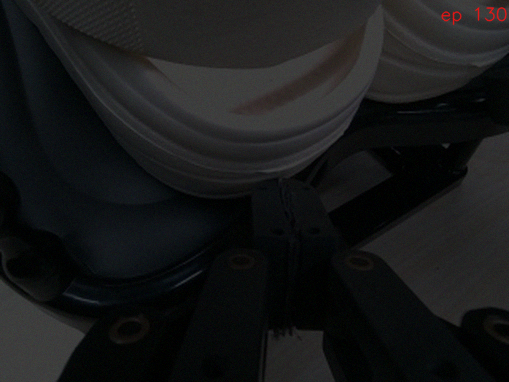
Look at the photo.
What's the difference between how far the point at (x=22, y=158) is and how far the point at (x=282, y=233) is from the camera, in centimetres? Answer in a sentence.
From the viewpoint, the point at (x=22, y=158) is farther than the point at (x=282, y=233) by approximately 4 centimetres.
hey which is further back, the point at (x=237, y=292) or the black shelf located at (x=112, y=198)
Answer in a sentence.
Between the point at (x=237, y=292) and the black shelf located at (x=112, y=198), the greater distance from the camera belongs to the black shelf located at (x=112, y=198).
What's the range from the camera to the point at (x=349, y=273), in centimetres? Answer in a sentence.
Seen from the camera, the point at (x=349, y=273) lies at a depth of 7 centimetres.
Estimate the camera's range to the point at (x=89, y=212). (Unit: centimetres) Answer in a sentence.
The camera sees the point at (x=89, y=212) at a depth of 12 centimetres.
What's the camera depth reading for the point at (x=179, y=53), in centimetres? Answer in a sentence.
The camera sees the point at (x=179, y=53) at a depth of 9 centimetres.
